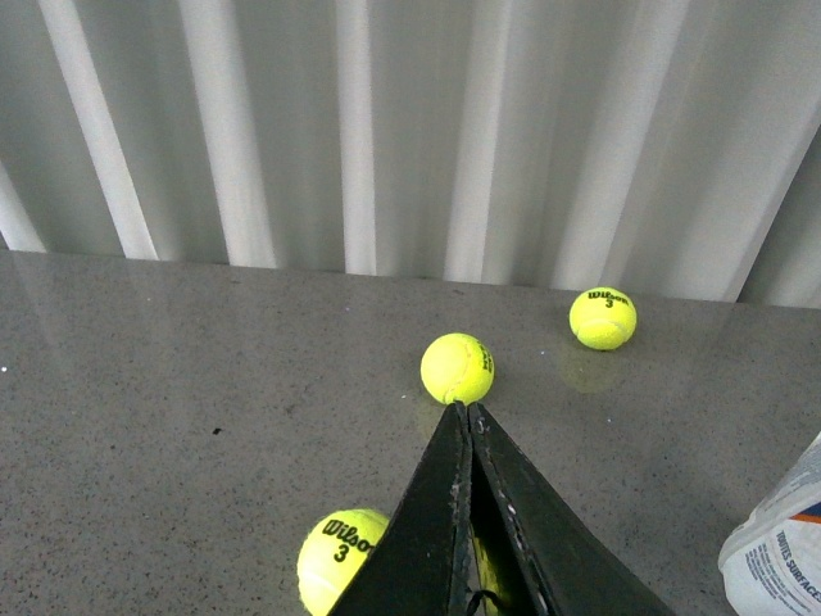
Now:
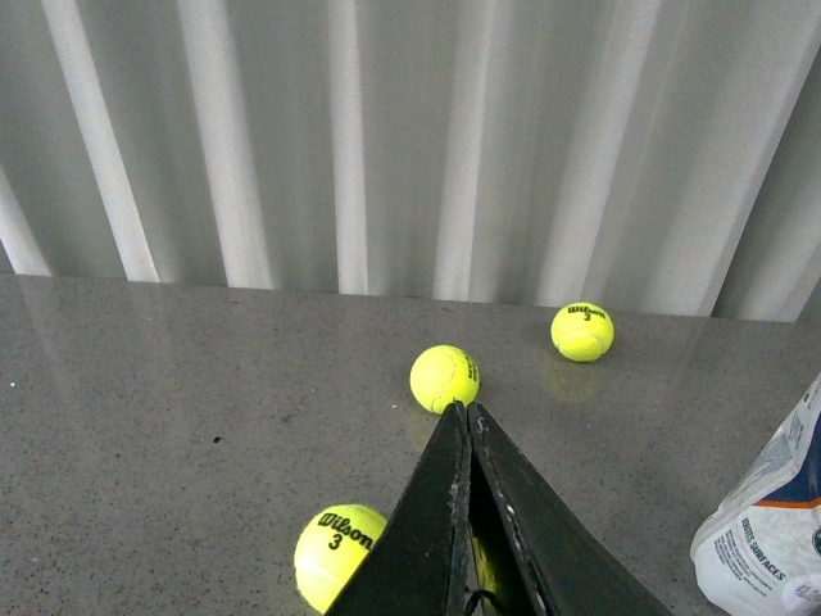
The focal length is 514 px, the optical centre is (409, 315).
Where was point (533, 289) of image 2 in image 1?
[549, 271]
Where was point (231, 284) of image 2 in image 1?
[233, 262]
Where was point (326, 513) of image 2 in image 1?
[332, 520]
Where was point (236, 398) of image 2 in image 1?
[238, 386]
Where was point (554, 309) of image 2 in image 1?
[573, 293]
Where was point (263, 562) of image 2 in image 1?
[265, 566]
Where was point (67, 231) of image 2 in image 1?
[62, 206]
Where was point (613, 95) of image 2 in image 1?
[645, 62]
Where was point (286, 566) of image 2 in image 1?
[289, 571]
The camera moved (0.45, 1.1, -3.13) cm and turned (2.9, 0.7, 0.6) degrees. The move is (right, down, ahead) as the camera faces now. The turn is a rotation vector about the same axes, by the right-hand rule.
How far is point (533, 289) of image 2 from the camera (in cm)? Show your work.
Same point in image 1: (549, 271)
Lens distortion: small
With the camera's turn undone = (549, 271) rotated by (-2.9, -0.7, -0.6) degrees = (542, 296)
Disparity in x = 542 - 533 = 9 px, too small to triangulate
Depth ~ 72.4 cm
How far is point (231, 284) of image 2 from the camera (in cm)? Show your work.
Same point in image 1: (233, 262)
Lens distortion: small
With the camera's turn undone = (233, 262) rotated by (-2.9, -0.7, -0.6) degrees = (226, 290)
Disparity in y = 290 - 284 = 6 px, too small to triangulate
Depth ~ 72.0 cm
